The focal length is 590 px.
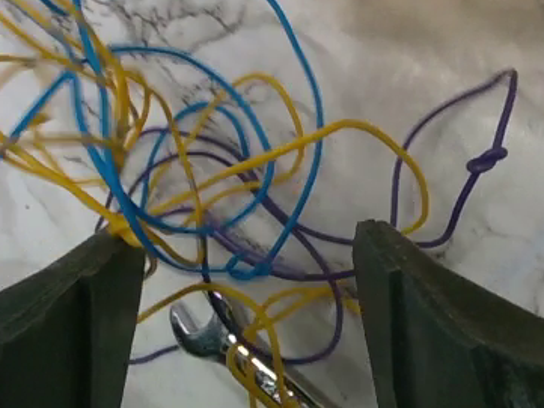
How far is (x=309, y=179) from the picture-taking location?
0.191 meters

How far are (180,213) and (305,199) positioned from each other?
4.7 cm

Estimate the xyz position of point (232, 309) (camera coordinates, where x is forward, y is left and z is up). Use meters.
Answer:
(0.199, 0.013, -0.034)

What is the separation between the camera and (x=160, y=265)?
212 mm

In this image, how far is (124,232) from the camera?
134 mm

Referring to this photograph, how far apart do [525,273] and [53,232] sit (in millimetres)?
170

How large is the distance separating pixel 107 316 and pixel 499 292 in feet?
0.358

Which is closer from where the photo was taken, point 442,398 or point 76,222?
point 442,398

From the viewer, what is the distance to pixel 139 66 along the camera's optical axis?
0.716 feet

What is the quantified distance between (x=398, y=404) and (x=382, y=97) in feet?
0.336

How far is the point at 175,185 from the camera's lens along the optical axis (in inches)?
8.30

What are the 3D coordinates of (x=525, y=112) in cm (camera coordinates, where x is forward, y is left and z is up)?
(16.6, -7.2, 2.6)

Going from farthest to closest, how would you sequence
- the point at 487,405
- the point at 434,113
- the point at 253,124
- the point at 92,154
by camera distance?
the point at 92,154 > the point at 253,124 > the point at 434,113 > the point at 487,405

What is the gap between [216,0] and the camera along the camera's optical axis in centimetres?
20.6

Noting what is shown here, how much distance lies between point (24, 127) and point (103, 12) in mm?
58

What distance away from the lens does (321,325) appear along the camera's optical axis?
0.189 metres

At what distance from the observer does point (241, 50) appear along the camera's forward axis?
0.661ft

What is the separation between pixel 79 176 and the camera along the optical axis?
0.228 metres

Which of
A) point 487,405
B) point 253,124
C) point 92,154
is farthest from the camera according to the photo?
point 92,154

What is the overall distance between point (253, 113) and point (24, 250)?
0.112 metres

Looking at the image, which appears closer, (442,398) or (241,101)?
(442,398)

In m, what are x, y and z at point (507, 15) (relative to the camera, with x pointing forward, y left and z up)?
(0.168, -0.068, 0.055)

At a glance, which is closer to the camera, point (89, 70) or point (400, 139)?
point (400, 139)
